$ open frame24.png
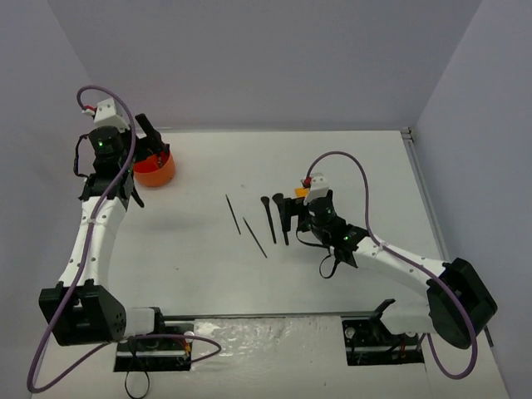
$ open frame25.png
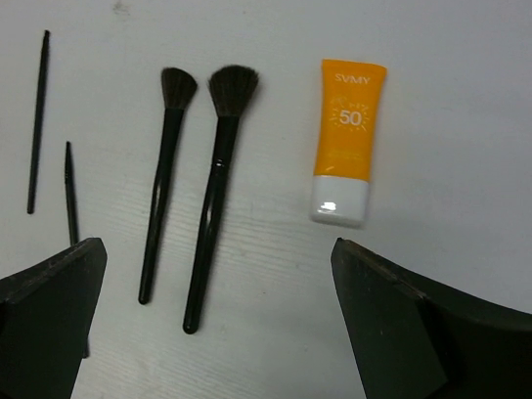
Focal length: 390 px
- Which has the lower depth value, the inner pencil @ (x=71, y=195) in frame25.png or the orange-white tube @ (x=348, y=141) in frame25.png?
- the orange-white tube
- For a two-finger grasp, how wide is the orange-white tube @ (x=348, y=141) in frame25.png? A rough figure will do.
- 0.03 m
